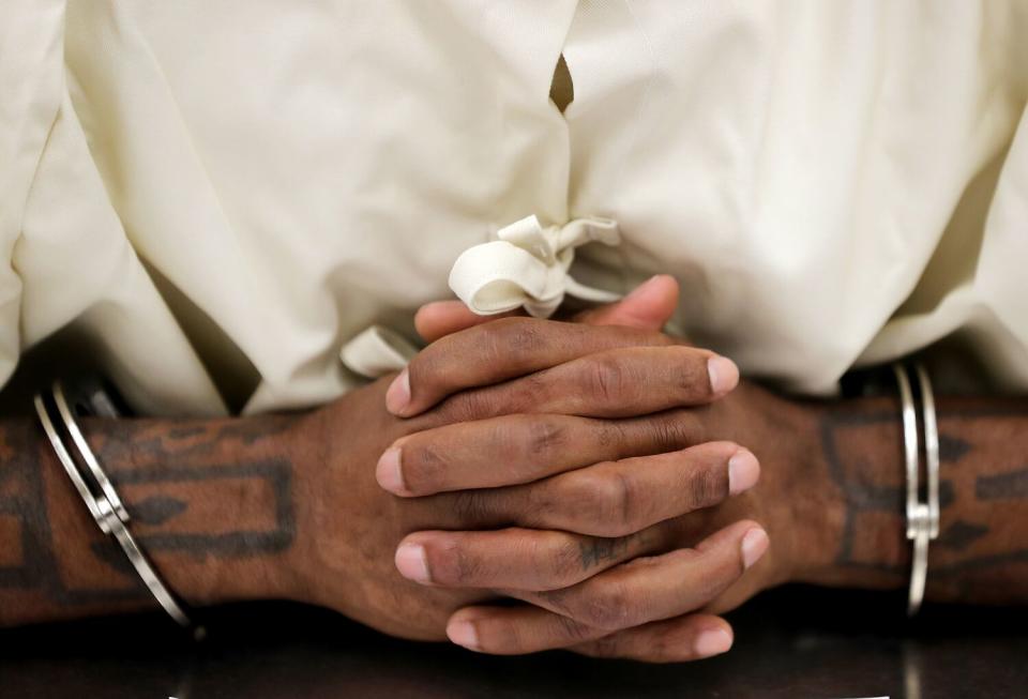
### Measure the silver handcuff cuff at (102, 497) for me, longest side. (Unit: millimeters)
100

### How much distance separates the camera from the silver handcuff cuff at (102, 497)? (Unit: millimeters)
532

